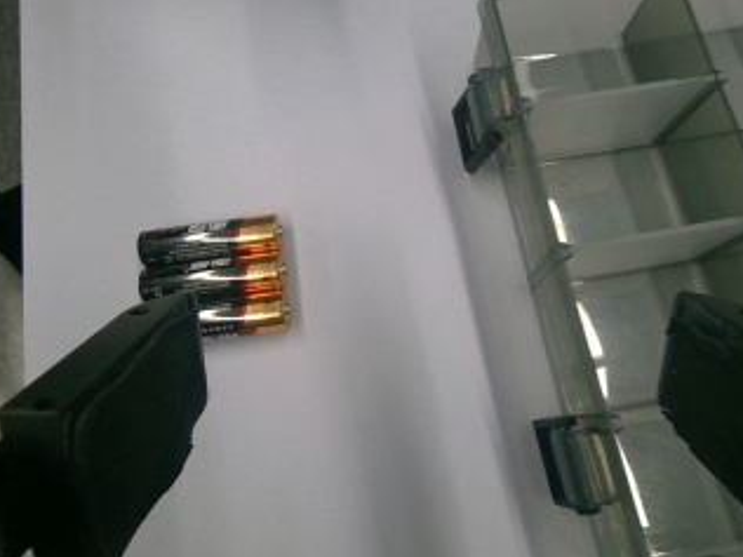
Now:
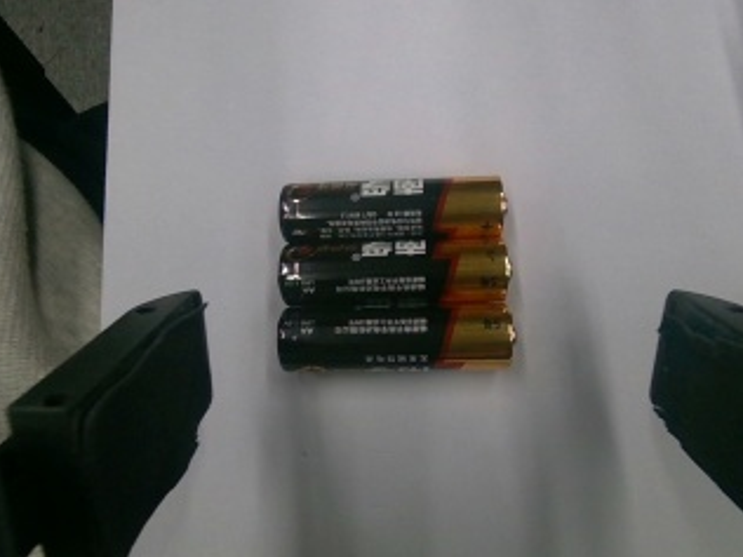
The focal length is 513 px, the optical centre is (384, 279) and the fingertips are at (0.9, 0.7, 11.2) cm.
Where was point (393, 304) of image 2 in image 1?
[211, 297]
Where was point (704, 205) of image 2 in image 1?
[409, 219]
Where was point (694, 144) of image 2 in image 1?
[403, 182]
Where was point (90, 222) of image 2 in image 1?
[12, 276]
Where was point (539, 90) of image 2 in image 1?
[308, 158]
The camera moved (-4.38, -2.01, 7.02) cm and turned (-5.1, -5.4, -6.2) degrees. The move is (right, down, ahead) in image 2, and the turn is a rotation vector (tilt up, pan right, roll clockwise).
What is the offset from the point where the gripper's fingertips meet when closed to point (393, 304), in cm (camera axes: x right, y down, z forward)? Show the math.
Same point in image 1: (211, 297)
Lens distortion: small
Corrected for the turn = (211, 297) rotated by (5.1, 5.4, 6.2) degrees = (264, 236)
Disparity in x = 264 - 393 = -129 px
Pixels from centre = 264 - 384 = -120 px
Depth = (focal length × move right - pixels from centre × move ahead) / disparity = (513 × (-4.38) - (-120) × 7.02) / (-129) = (-2246.94 - (-842.4)) / (-129) = -1404.54 / (-129) = 10.9 cm
Right of the camera = (x - centre x) × depth / focal length = (393 - 384) × 10.9 / 513 = 0.2 cm
Down from the camera = (y - centre y) × depth / focal length = (304 - 279) × 10.9 / 513 = 0.5 cm
Offset = (right, down, depth) - fingertips = (0.2, 0.5, 10.9) - (0.9, 0.7, 11.2) = (-0.7, -0.2, -0.3) cm
Between the fingers? yes
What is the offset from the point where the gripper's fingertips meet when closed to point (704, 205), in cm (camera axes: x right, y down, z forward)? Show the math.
Same point in image 1: (409, 219)
Lens distortion: small
Corrected for the turn = (409, 219) rotated by (5.1, 5.4, 6.2) degrees = (468, 177)
Disparity in x = 468 - 704 = -236 px
Pixels from centre = 468 - 384 = 84 px
Depth = (focal length × move right - pixels from centre × move ahead) / disparity = (513 × (-4.38) - 84 × 7.02) / (-236) = (-2246.94 - 589.68) / (-236) = -2836.62 / (-236) = 12.0 cm
Right of the camera = (x - centre x) × depth / focal length = (704 - 384) × 12.0 / 513 = 7.5 cm
Down from the camera = (y - centre y) × depth / focal length = (205 - 279) × 12.0 / 513 = -1.7 cm
Offset = (right, down, depth) - fingertips = (7.5, -1.7, 12.0) - (0.9, 0.7, 11.2) = (6.6, -2.4, 0.8) cm
Between the fingers? no
